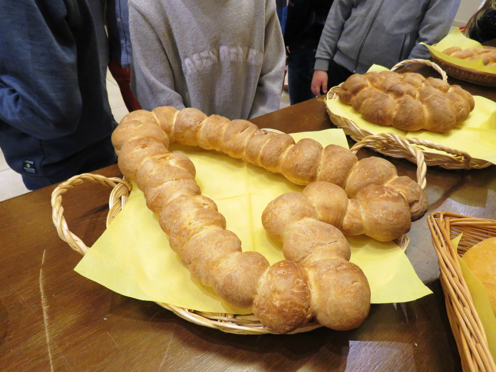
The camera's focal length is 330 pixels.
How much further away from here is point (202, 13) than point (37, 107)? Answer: 13.7 cm
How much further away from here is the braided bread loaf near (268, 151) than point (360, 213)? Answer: 8.2 cm
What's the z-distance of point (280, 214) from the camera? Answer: 42.5 cm
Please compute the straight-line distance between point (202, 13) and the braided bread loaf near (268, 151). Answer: 34.1 cm
